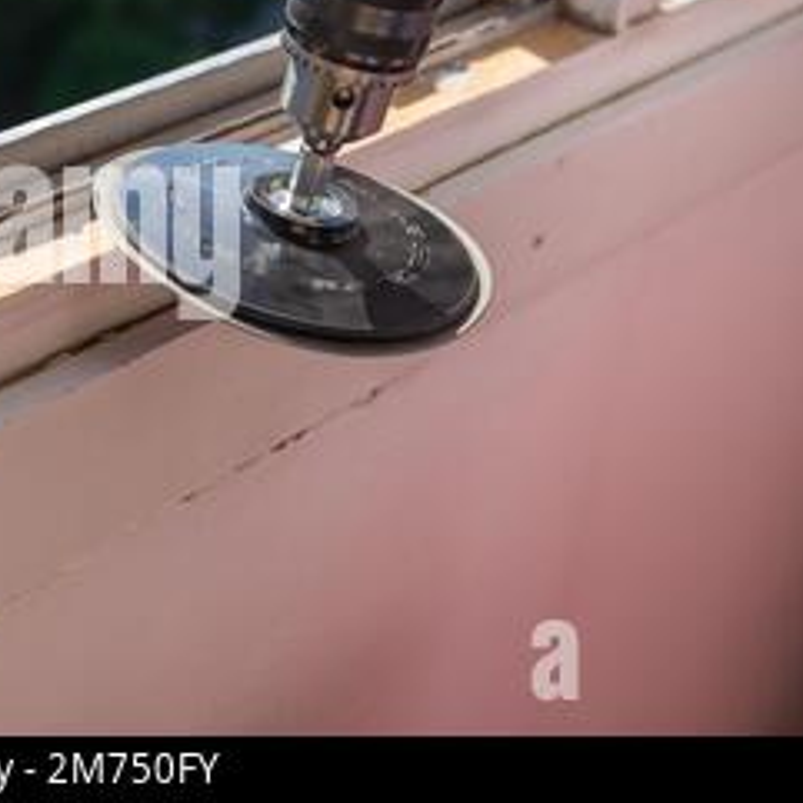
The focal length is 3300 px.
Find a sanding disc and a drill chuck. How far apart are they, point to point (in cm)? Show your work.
Sanding disc: pixel (291, 268), depth ≈ 99.3 cm
Drill chuck: pixel (358, 28), depth ≈ 97.5 cm
Offset across the image ≈ 7.3 cm
Depth offset = 99.3 − 97.5 = 1.8 cm
Total distance = √(offset across the image² + depth offset²) = √(7.3² + 1.8²) = 7.5 cm
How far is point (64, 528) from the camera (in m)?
1.009
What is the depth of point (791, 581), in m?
1.170
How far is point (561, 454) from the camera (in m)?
1.098
